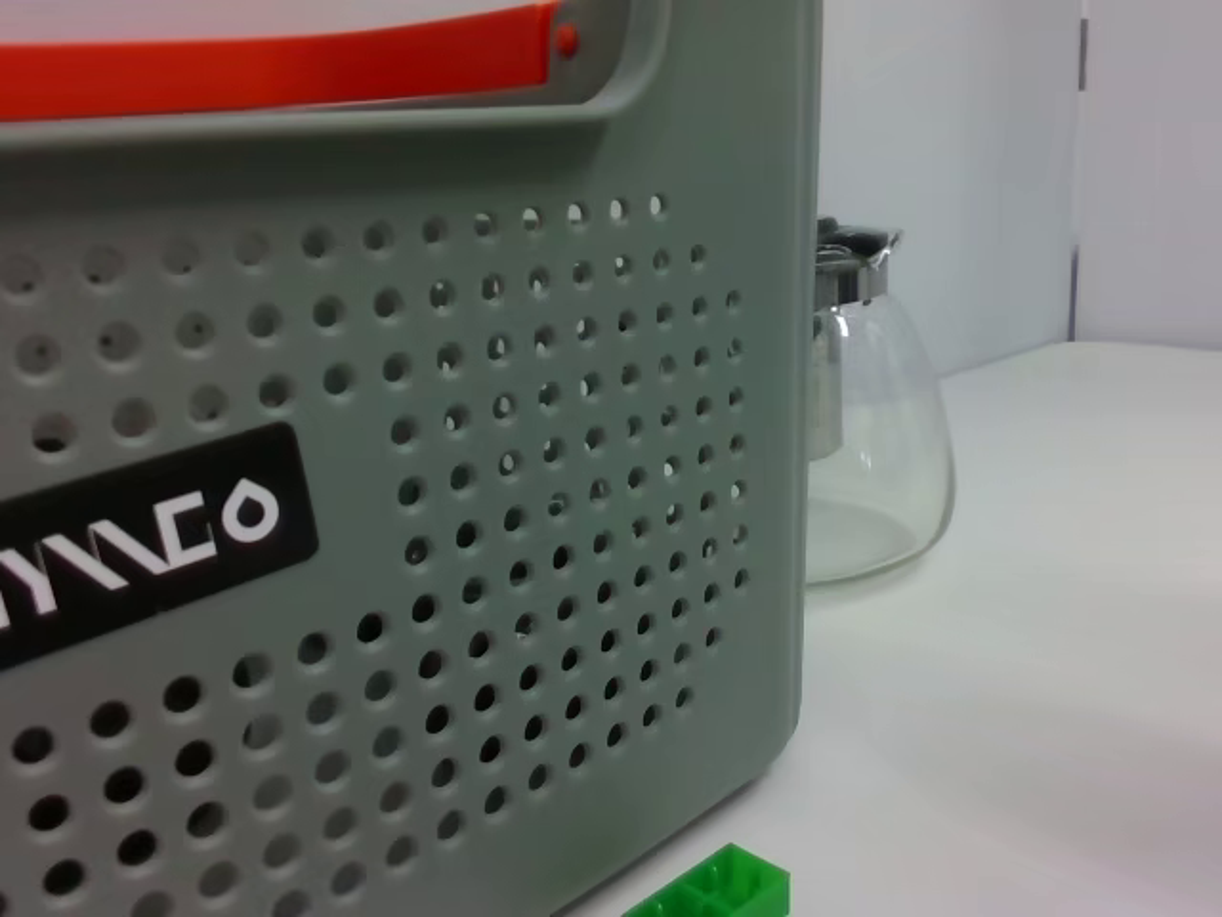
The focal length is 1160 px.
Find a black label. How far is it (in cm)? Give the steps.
Pixel: (104, 553)
Edge pixels: (120, 468), (167, 609)
Size in the image = sqrt((167 - 120)^2 + (609 - 468)^2) = 149 px
Physical size ≈ 2.2 cm
Depth = focal length * physical size / size in the image = 1160 * 2.2 / 149 = 17.1 cm
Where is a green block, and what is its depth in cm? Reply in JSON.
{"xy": [736, 883], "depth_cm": 23.3}
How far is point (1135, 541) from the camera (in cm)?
43.1
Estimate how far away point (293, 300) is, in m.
0.17
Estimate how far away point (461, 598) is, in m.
0.20
